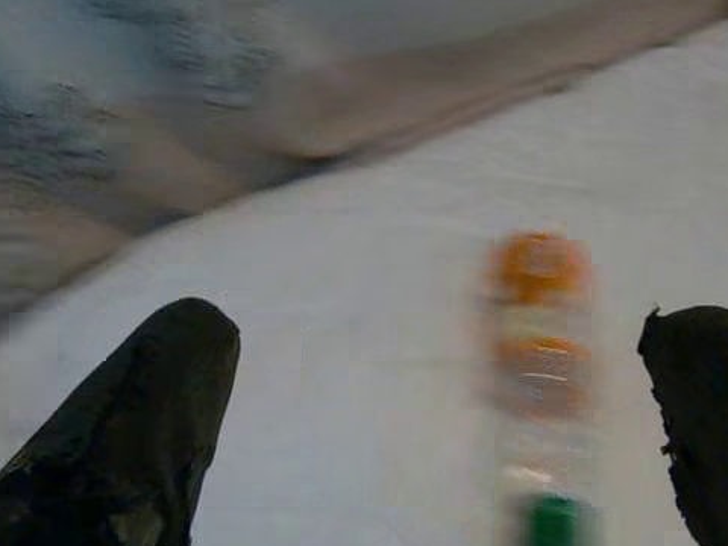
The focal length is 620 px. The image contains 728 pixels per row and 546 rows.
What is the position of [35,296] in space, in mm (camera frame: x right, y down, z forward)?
(-196, 15, 382)

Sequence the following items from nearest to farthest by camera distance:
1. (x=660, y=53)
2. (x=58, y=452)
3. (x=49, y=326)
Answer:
(x=58, y=452), (x=49, y=326), (x=660, y=53)

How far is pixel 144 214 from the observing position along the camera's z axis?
44.2cm

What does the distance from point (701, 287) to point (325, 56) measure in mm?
321

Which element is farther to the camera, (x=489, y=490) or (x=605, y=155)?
(x=605, y=155)

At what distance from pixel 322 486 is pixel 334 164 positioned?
0.29m

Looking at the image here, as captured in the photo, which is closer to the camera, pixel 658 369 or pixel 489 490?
pixel 658 369

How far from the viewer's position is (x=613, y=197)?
49.5 cm

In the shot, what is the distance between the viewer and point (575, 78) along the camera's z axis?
687mm

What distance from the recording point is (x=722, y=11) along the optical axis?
876mm

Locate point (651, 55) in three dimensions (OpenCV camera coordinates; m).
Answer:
(0.358, -0.271, 0.762)

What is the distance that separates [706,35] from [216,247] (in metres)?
0.74

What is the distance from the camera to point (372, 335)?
14.58 inches

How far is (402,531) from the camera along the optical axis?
11.13 inches

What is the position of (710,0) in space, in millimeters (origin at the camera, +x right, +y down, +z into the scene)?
(485, -382, 855)

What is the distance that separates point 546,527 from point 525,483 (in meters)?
0.04

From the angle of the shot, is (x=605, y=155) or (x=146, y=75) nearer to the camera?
(x=146, y=75)

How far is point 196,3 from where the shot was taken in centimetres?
40.0

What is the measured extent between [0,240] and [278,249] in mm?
162

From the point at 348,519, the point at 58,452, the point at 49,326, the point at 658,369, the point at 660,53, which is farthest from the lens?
the point at 660,53

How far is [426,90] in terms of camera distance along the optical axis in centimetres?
56.3

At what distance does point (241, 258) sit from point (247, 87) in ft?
0.40

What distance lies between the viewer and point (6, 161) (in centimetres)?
36.0
